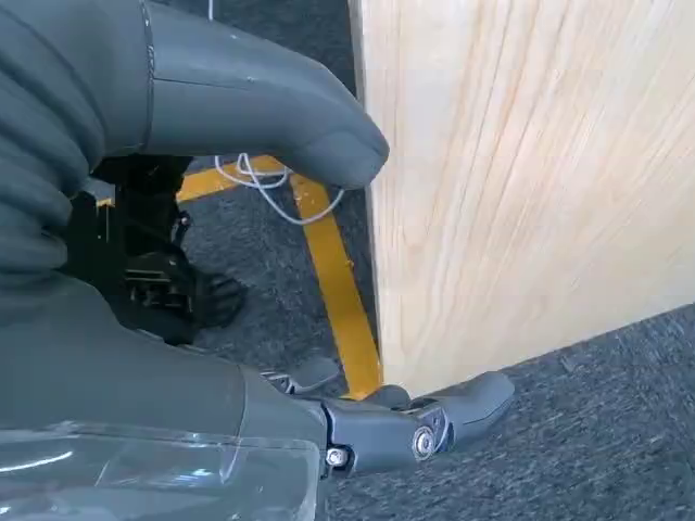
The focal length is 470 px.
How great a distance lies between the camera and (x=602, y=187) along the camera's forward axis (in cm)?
30.8

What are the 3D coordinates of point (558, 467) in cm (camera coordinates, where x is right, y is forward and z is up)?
(30.5, 64.8, -29.9)

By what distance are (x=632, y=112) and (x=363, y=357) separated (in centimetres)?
57.9

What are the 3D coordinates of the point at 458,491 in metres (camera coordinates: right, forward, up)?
(0.158, 0.648, -0.327)

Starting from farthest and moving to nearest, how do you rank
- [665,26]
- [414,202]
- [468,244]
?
[468,244]
[414,202]
[665,26]

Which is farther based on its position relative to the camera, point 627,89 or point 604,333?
point 604,333

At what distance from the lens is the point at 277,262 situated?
0.839 m

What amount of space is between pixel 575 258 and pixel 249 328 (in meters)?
0.542

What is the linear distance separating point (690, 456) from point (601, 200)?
1.813 feet

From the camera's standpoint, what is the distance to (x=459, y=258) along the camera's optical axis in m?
0.343

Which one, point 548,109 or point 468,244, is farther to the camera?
point 468,244

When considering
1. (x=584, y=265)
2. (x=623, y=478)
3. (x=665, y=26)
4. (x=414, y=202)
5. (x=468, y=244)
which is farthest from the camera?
(x=623, y=478)

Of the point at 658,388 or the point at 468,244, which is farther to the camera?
the point at 658,388

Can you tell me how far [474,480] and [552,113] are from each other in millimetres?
579

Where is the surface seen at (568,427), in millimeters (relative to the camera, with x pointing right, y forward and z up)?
(330, 670, -249)

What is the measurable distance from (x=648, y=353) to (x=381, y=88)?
72.6 centimetres

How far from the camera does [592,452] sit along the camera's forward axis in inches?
25.65

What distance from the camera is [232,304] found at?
0.790 metres

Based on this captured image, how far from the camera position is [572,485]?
25.04 inches

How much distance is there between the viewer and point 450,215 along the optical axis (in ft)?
0.944

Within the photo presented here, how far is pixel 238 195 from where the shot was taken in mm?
901

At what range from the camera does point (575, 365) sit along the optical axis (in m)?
0.707

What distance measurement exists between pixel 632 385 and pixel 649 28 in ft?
2.128
